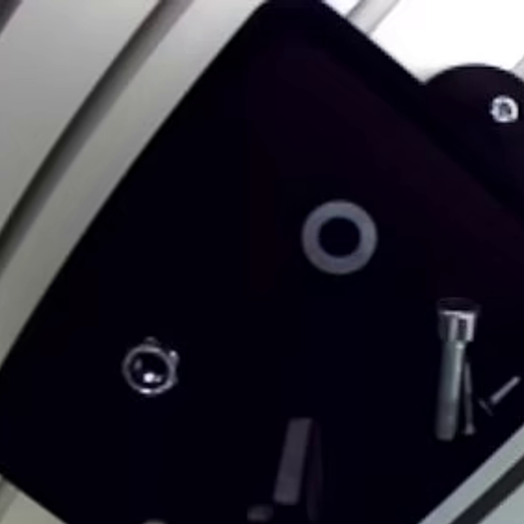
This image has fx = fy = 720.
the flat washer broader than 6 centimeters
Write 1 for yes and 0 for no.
0

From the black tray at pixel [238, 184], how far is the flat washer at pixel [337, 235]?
3.5 centimeters.

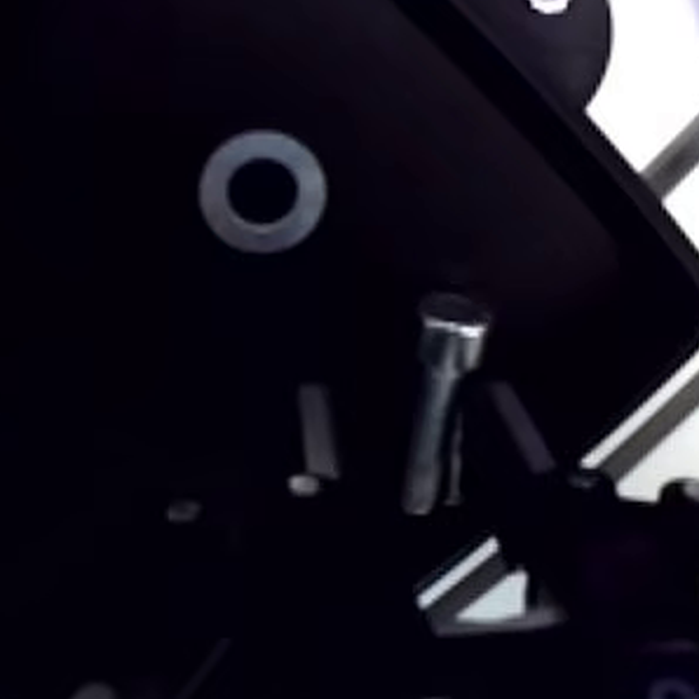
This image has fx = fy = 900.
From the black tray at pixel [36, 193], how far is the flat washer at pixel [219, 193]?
3.4 centimeters.

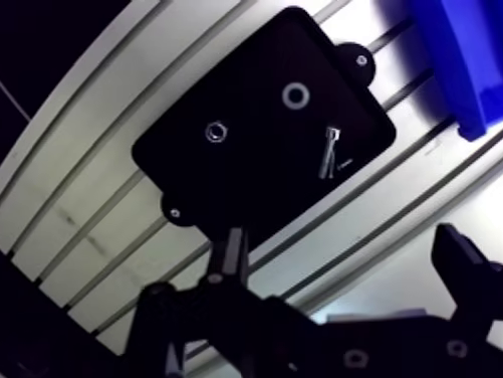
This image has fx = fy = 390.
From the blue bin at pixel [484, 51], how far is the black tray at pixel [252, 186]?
26.0 centimeters.

